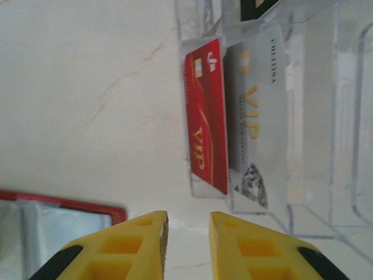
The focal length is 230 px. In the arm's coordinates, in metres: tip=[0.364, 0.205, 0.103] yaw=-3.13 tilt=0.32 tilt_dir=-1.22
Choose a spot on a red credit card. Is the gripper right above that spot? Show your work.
Red credit card: at (205, 116)
Where the gripper would land: (199, 172)
Gap right in the picture ≈ 0.004 m
Gap up in the picture ≈ 0.039 m
Picture right, in the arm's axes = (cos(yaw), sin(yaw)) = (cos(-3.13), sin(-3.13)) = (-1.000, -0.012)
Picture up, in the arm's axes = (-sin(yaw), cos(yaw)) = (0.012, -1.000)
Move = gap right * picture right + gap up * picture up = 0.004 * (-1.000, -0.012) + 0.039 * (0.012, -1.000) = (-0.004, -0.039) m
Target = tip + move = (0.364, 0.205) + (-0.004, -0.039) = (0.360, 0.166) m
Length of the move = sqrt((-0.004)^2 + (-0.039)^2) = 0.039 m
Lined up (within 0.02 m)? 0.039 >= 0.02, so no
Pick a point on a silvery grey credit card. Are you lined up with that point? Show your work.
Silvery grey credit card: at (256, 116)
Where the gripper would land: (199, 172)
Gap right in the picture ≈ 0.031 m
Gap up in the picture ≈ 0.041 m
Picture right, in the arm's axes = (cos(yaw), sin(yaw)) = (cos(-3.13), sin(-3.13)) = (-1.000, -0.012)
Picture up, in the arm's axes = (-sin(yaw), cos(yaw)) = (0.012, -1.000)
Move = gap right * picture right + gap up * picture up = 0.031 * (-1.000, -0.012) + 0.041 * (0.012, -1.000) = (-0.031, -0.041) m
Target = tip + move = (0.364, 0.205) + (-0.031, -0.041) = (0.333, 0.164) m
Length of the move = sqrt((-0.031)^2 + (-0.041)^2) = 0.051 m
Lined up (within 0.02 m)? 0.051 >= 0.02, so no
